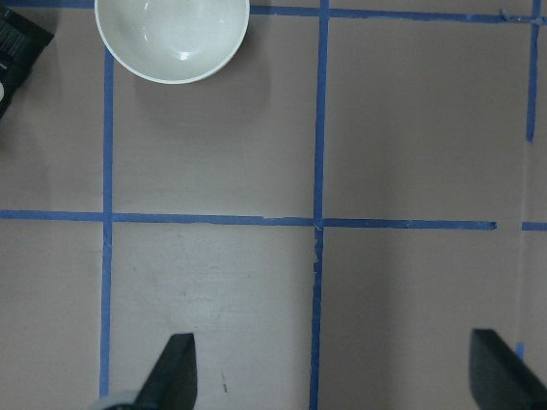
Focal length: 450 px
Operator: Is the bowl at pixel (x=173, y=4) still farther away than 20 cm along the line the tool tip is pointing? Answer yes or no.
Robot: Yes.
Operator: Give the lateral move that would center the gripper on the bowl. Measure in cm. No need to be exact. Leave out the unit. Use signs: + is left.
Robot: +15
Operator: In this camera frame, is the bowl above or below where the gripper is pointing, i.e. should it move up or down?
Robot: up
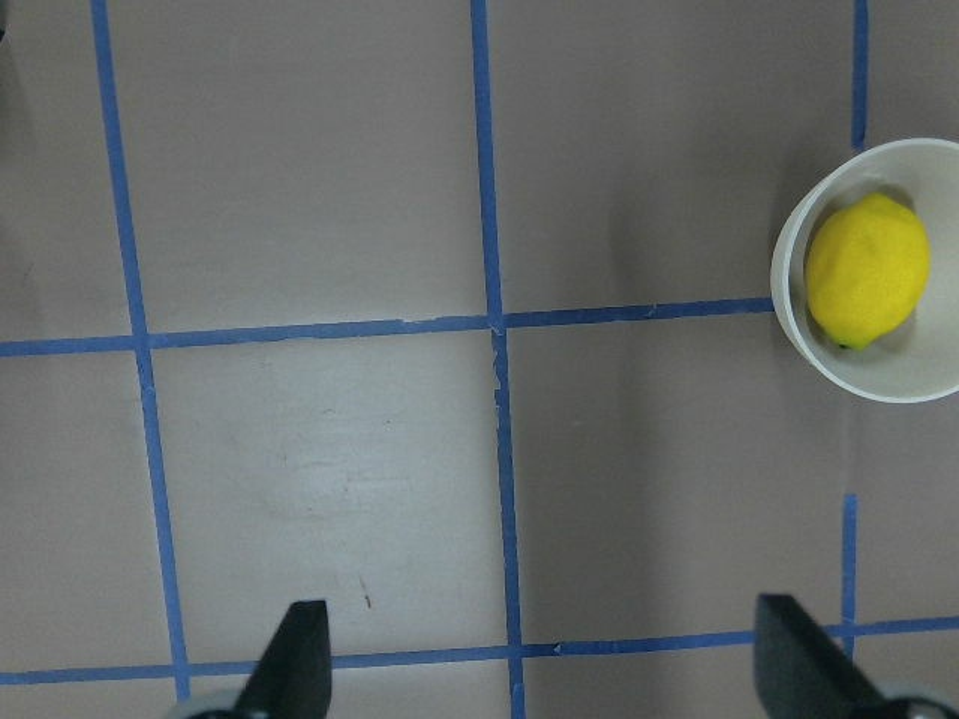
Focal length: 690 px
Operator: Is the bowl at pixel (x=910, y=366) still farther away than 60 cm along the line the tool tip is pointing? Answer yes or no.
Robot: No.
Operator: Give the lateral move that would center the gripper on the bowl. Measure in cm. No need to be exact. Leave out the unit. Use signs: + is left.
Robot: -26
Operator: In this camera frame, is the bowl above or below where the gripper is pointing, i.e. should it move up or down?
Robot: up
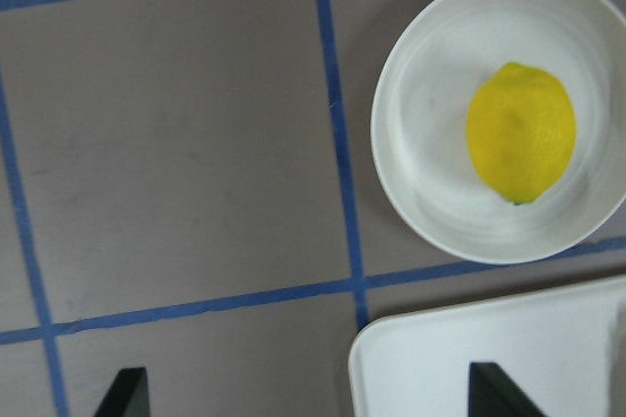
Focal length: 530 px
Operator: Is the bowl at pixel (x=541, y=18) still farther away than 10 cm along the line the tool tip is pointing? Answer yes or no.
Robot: Yes.
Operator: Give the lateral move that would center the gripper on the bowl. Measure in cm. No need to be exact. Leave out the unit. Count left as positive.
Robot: -18
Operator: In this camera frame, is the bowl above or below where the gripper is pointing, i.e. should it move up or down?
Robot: up
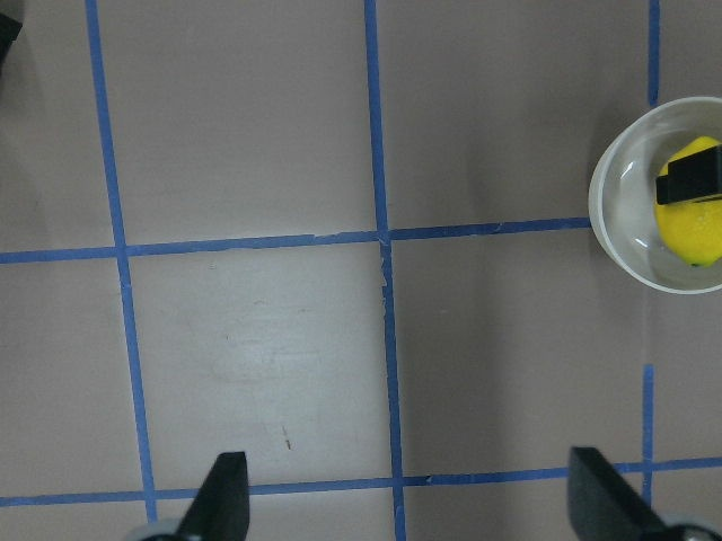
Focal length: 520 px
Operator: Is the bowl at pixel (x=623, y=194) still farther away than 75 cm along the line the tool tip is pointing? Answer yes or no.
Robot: No.
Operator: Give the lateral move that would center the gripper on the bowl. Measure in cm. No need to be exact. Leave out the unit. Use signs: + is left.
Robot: -22
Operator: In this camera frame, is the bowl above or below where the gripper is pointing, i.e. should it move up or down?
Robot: up
